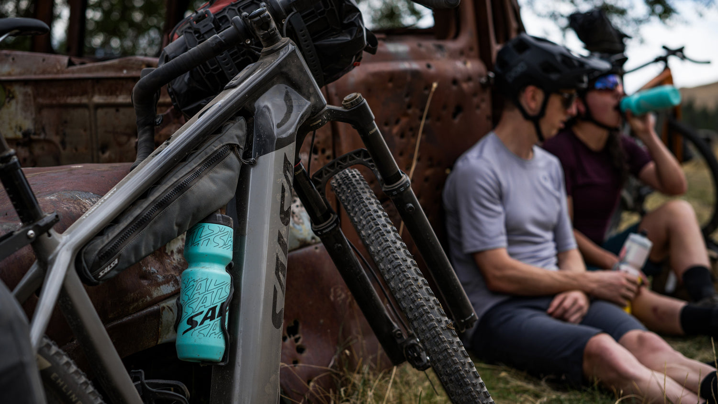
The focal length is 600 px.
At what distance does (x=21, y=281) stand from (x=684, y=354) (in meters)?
2.85

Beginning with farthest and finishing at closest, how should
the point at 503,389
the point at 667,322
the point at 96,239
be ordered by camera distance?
the point at 667,322, the point at 503,389, the point at 96,239

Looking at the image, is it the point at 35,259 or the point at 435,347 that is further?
the point at 435,347

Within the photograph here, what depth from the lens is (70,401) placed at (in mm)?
890

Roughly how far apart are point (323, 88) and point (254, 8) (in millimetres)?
822

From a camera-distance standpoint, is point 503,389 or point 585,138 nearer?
point 503,389

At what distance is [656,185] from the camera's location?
358 centimetres

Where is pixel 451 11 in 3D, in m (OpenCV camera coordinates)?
(0.46, -0.96, 3.01)

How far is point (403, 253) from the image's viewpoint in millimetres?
1424

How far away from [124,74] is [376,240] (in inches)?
48.0

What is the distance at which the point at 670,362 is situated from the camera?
7.24 ft

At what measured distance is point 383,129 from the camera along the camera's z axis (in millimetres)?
2486

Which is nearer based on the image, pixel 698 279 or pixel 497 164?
pixel 497 164

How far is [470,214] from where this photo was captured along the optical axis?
2.54m

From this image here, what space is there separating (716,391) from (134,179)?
1980mm

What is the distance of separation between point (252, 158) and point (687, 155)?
14.8 ft

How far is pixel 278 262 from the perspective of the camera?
4.02ft

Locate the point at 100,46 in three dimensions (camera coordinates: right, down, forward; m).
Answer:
(-2.30, -1.38, 5.32)

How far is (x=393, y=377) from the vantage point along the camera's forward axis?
6.98 feet

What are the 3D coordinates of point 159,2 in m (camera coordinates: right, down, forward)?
(-1.72, -1.72, 5.14)

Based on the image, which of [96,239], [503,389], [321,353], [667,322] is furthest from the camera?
[667,322]

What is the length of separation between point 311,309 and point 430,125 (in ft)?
3.70

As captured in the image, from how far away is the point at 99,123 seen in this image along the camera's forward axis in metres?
2.23
